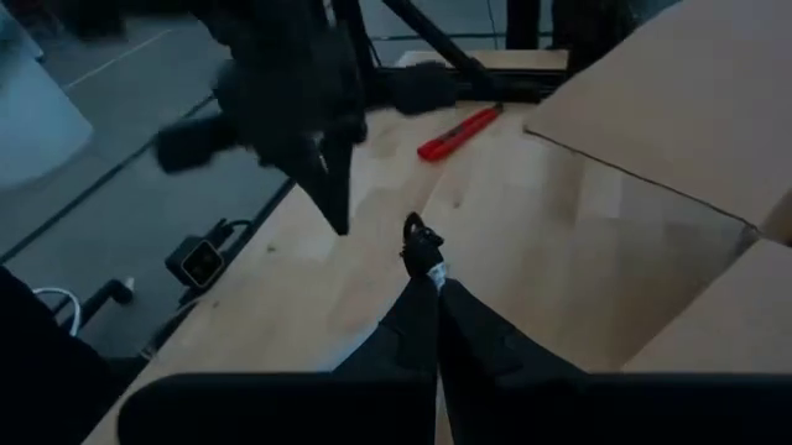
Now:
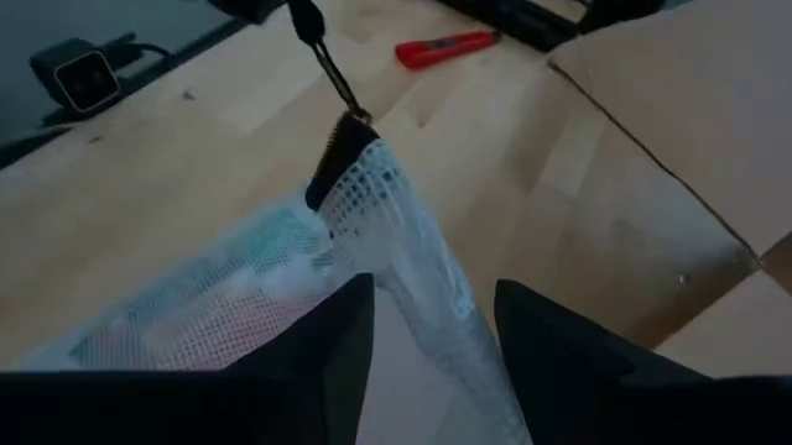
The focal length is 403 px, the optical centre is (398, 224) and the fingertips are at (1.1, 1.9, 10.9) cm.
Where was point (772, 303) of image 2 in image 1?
[778, 264]
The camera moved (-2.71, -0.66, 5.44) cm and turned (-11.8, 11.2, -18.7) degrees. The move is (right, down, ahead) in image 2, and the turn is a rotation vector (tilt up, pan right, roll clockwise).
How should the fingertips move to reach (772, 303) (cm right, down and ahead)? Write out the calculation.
In image 1: (778, 264)
Lens distortion: small
Corrected for the turn = (778, 264) rotated by (11.8, -11.2, 18.7) degrees = (631, 272)
Parallax in x = 631 - 772 = -141 px
Pixels from centre = 631 - 398 = 233 px
Depth = (focal length × move right - pixels from centre × move ahead) / parallax = (403 × (-2.71) - 233 × 5.44) / (-141) = (-1092.13 - 1267.52) / (-141) = -2359.65 / (-141) = 16.7 cm
Right of the camera ≈ 15.7 cm
Down from the camera ≈ 3.3 cm
Offset = (right, down, depth) - fingertips = (15.7, 3.3, 16.7) - (1.1, 1.9, 10.9) = (14.6, 1.4, 5.8) cm
Between the fingers? no
